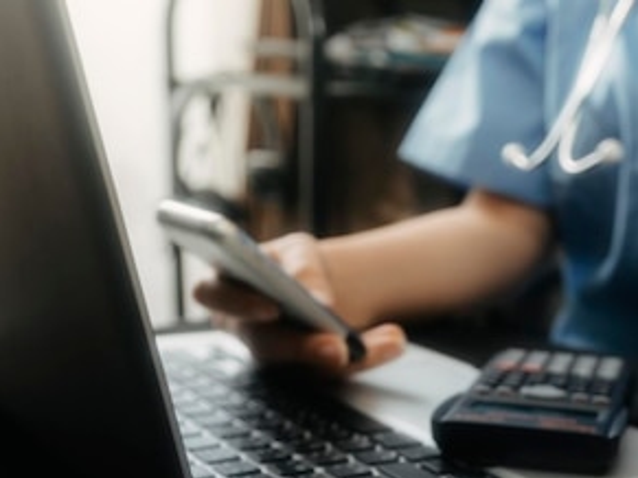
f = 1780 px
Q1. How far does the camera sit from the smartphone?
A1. 0.756 meters

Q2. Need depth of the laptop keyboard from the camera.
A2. 0.709 meters

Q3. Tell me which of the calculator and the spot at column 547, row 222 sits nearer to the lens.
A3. the calculator

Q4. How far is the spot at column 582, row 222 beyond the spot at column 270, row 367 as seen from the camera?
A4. 0.175 meters

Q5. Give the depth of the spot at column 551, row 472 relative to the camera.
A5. 0.691 meters

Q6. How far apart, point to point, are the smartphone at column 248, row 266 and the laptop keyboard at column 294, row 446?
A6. 0.092 meters

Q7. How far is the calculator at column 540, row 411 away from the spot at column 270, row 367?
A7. 0.179 meters

